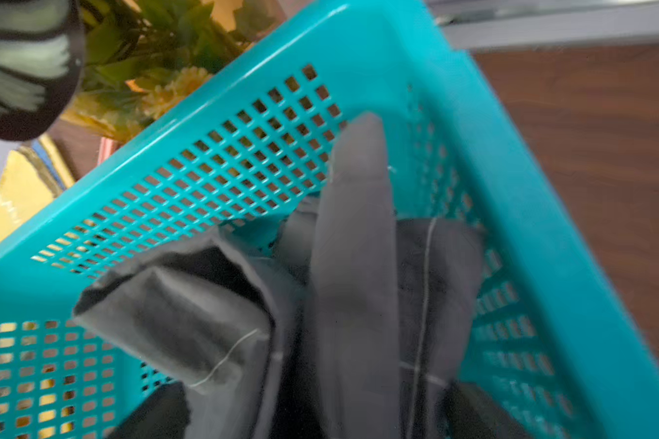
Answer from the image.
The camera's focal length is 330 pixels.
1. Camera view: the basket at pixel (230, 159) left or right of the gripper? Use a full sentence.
The basket at pixel (230, 159) lies to the gripper's left.
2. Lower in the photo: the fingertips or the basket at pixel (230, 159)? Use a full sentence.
The fingertips are lower in the photo.
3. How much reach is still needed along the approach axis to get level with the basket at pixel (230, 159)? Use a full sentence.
Depth-wise, along the approach, the basket at pixel (230, 159) lies in front of the fingers by 4.7 in.
